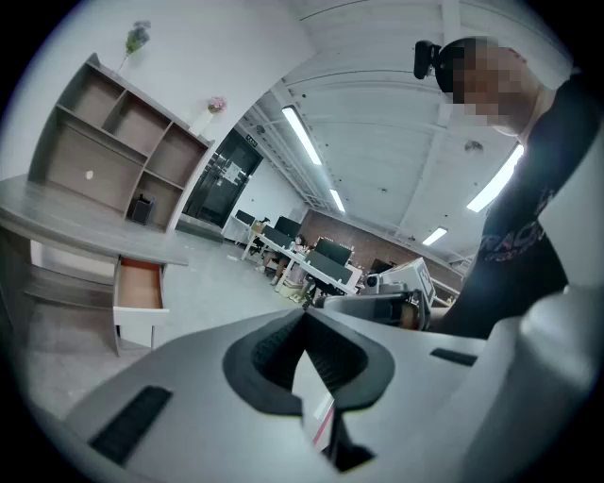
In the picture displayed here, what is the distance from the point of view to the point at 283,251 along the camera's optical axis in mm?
2355

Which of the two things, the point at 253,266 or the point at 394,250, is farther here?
the point at 394,250

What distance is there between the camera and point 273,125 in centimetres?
202.7

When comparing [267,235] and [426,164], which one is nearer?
[426,164]

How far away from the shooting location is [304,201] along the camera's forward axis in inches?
198.33

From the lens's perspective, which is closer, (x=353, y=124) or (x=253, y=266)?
(x=353, y=124)

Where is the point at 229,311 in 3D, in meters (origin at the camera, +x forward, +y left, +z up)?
(1.283, 0.749, -0.730)

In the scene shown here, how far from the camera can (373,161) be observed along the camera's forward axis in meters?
2.008

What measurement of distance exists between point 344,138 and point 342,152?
36.0cm

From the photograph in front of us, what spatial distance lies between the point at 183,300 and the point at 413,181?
11.080 feet

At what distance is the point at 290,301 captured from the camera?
2.220m

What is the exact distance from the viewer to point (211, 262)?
6.705 ft

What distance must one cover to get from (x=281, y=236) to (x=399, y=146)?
226.4 centimetres

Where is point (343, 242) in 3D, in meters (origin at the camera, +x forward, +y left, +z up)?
(4.623, -1.380, -0.062)

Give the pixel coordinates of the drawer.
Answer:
(141, 286)

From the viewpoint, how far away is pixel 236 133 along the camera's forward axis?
8.572 feet

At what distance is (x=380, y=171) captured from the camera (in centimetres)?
211.5

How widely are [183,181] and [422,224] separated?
394.9 centimetres
